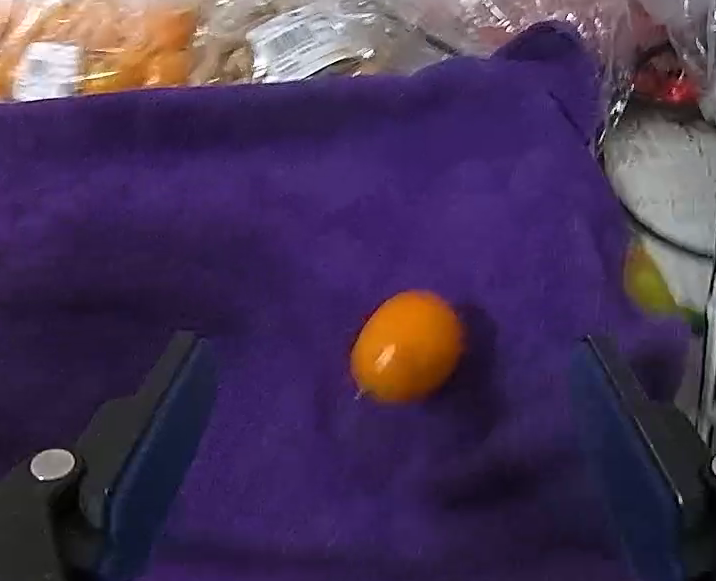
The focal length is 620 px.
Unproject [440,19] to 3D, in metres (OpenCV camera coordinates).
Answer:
(0.039, -0.127, 0.268)

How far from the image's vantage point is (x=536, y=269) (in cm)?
20.3

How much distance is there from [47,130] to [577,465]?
0.281 metres

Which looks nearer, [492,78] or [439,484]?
[439,484]

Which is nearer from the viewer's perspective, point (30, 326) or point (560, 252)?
point (560, 252)

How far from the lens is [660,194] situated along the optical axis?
24.8cm

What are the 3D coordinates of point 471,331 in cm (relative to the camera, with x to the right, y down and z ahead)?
(3.9, 1.5, 21.0)

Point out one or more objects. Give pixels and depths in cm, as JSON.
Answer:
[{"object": "smaller oval orange", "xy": [405, 343], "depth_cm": 18.8}, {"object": "purple cloth", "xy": [258, 263], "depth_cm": 24.3}]

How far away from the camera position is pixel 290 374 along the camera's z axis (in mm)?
212

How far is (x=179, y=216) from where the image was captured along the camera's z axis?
0.263 meters

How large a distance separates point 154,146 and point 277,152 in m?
0.062

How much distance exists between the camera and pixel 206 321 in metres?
0.228

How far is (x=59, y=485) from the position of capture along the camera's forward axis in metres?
0.074

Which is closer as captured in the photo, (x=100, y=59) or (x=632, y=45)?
(x=632, y=45)

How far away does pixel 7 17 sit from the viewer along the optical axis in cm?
33.0

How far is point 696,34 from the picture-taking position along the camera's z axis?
0.216m

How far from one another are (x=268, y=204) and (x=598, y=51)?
0.522 ft

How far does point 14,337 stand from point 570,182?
9.11 inches
